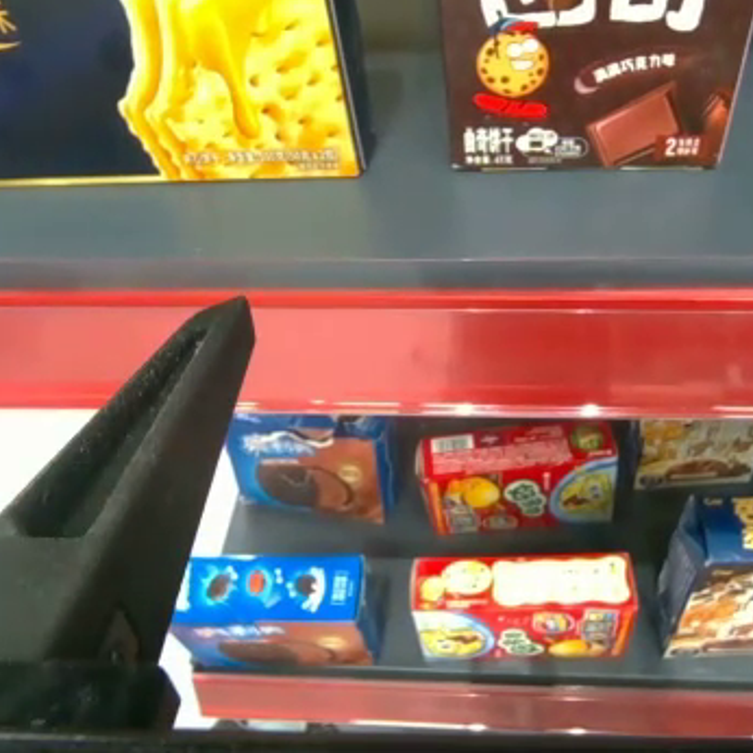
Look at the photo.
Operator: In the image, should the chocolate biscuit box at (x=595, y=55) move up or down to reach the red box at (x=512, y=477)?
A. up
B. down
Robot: B.
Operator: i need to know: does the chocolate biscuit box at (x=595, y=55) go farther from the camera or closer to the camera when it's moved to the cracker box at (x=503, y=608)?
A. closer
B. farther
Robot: B.
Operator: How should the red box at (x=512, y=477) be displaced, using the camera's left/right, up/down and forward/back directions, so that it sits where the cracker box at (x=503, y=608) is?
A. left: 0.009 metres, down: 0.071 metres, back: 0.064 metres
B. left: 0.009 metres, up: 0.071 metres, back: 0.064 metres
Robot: A.
